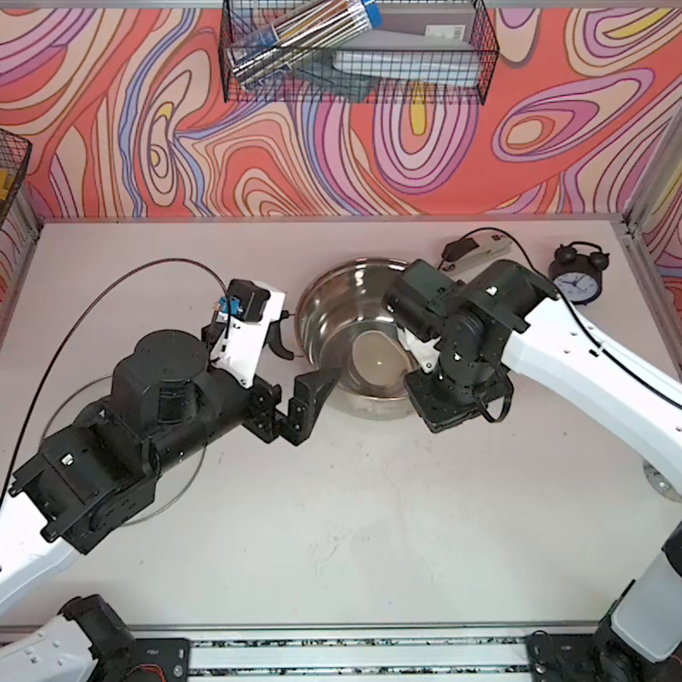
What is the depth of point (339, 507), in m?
0.885
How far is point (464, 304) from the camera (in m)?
0.541
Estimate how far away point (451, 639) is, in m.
0.784
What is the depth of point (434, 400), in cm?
68.2
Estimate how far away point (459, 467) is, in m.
0.913
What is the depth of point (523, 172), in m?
1.192
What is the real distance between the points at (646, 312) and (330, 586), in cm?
70.7
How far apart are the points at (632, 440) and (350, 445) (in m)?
0.502
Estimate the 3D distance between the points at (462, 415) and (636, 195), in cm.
78.8
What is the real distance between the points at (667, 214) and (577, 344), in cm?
82.2
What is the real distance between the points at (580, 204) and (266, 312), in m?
0.925
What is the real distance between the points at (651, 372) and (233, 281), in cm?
34.4
